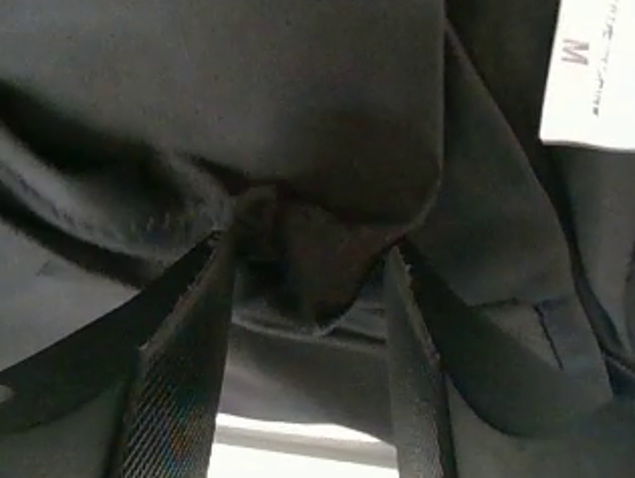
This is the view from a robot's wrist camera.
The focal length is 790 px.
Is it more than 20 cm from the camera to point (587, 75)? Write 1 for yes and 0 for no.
0
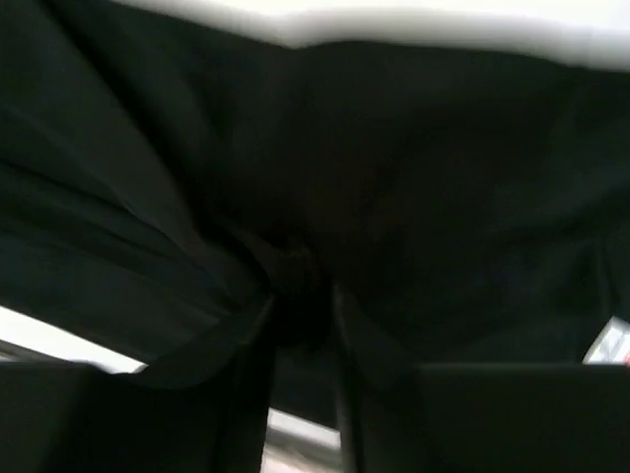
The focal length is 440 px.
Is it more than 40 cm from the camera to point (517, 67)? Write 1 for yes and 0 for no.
0
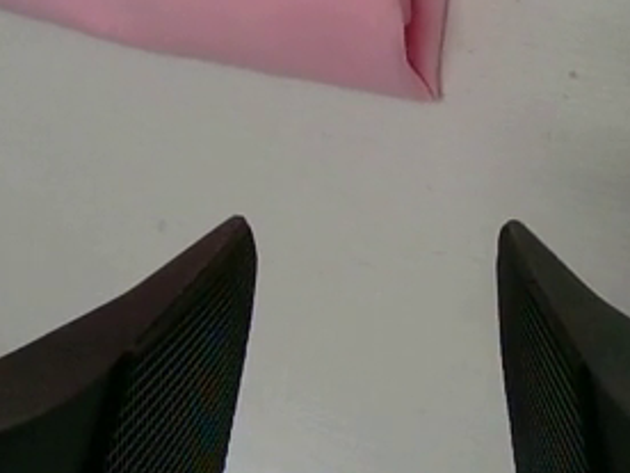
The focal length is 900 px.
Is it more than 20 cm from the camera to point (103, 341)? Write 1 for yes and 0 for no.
0
